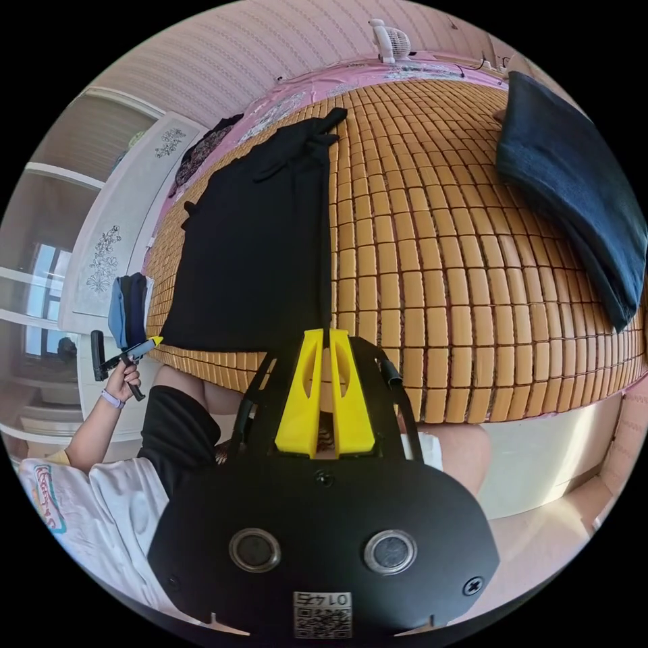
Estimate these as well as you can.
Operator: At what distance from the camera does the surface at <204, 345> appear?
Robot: 29.0 centimeters
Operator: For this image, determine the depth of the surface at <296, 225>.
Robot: 22.6 centimeters
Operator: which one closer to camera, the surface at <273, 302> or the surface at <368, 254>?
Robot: the surface at <368, 254>
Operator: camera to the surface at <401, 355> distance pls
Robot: 16.2 centimeters
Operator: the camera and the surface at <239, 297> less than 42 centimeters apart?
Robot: yes
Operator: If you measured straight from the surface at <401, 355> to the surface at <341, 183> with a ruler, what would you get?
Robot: 23.3 centimeters
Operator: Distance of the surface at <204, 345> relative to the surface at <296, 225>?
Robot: 24.8 centimeters
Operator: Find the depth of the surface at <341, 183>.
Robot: 21.2 centimeters
